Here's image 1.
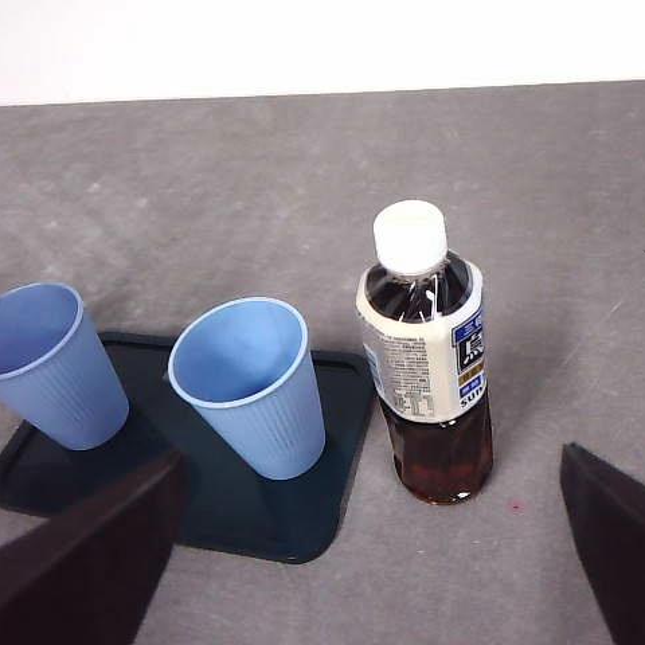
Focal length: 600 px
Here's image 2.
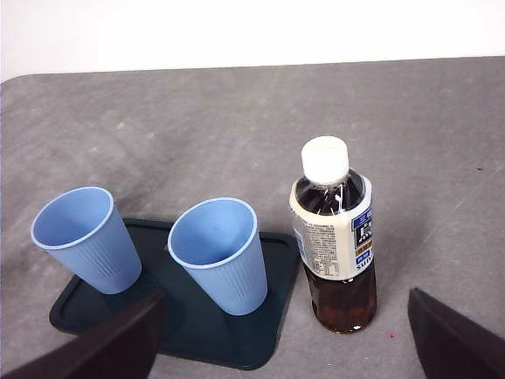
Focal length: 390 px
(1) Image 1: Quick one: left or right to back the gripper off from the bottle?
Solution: Left.
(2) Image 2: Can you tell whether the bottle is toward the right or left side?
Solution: Right.
